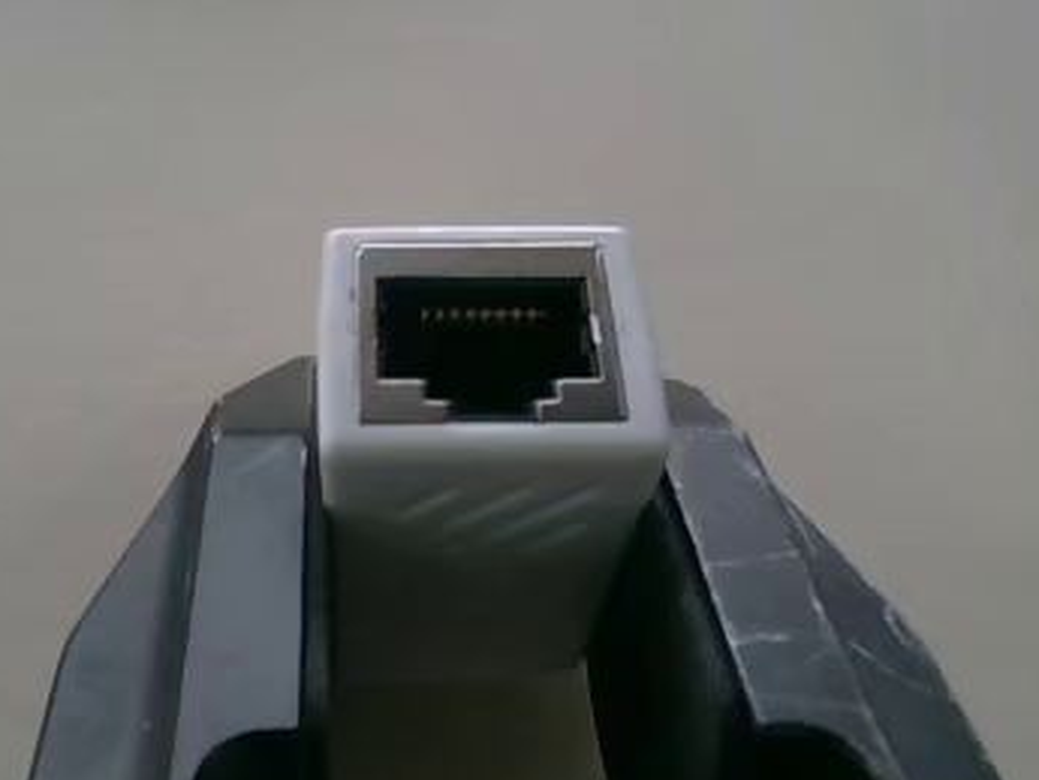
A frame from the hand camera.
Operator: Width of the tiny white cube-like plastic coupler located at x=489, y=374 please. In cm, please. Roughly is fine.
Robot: That'd be about 2 cm.
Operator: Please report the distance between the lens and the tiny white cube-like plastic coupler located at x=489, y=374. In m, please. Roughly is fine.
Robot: 0.08 m or so.
